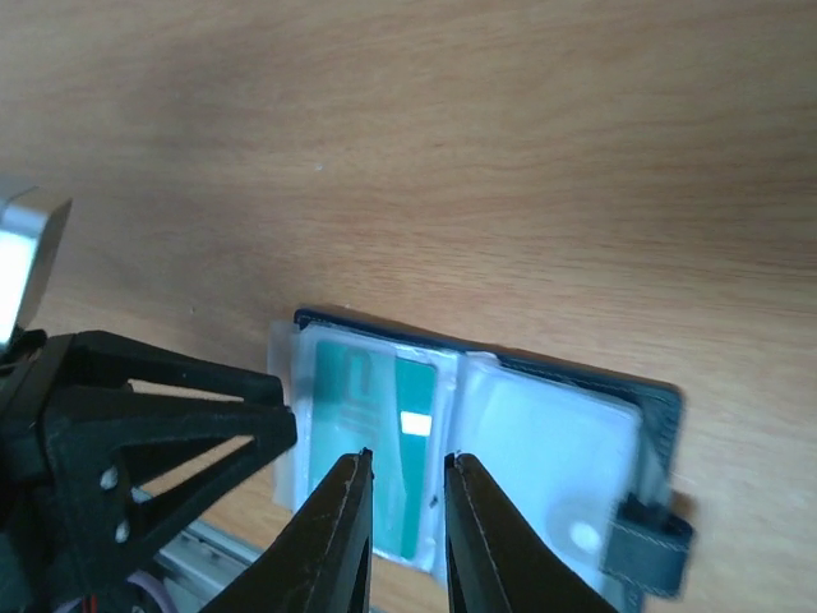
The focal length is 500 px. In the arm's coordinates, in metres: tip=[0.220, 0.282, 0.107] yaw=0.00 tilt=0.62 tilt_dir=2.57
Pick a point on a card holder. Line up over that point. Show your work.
Card holder: pixel (577, 439)
Where the gripper would land: (541, 373)
Gap right in the image ≈ 0.013 m
Gap up in the image ≈ -0.019 m
Image right, in the arm's axes = (cos(yaw), sin(yaw)) = (cos(0.00), sin(0.00)) = (1.000, 0.000)
Image up, in the arm's axes = (-sin(yaw), cos(yaw)) = (0.000, 1.000)
Move = gap right * image right + gap up * image up = 0.013 * (1.000, 0.000) + (-0.019) * (0.000, 1.000) = (0.013, -0.019) m
Goal = tip + move = (0.220, 0.282) + (0.013, -0.019) = (0.233, 0.263) m
Length of the move = sqrt(0.013^2 + (-0.019)^2) = 0.023 m
Lined up to begin with (within 0.02 m)? 0.023 >= 0.02, so no
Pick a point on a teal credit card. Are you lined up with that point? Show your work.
Teal credit card: pixel (373, 396)
Where the gripper would land: (541, 373)
Gap right in the image ≈ -0.068 m
Gap up in the image ≈ -0.019 m
Image right, in the arm's axes = (cos(yaw), sin(yaw)) = (cos(0.00), sin(0.00)) = (1.000, 0.000)
Image up, in the arm's axes = (-sin(yaw), cos(yaw)) = (0.000, 1.000)
Move = gap right * image right + gap up * image up = -0.068 * (1.000, 0.000) + (-0.019) * (0.000, 1.000) = (-0.068, -0.019) m
Goal = tip + move = (0.220, 0.282) + (-0.068, -0.019) = (0.152, 0.263) m
Length of the move = sqrt((-0.068)^2 + (-0.019)^2) = 0.071 m
Lined up (within 0.02 m)? 0.071 >= 0.02, so no
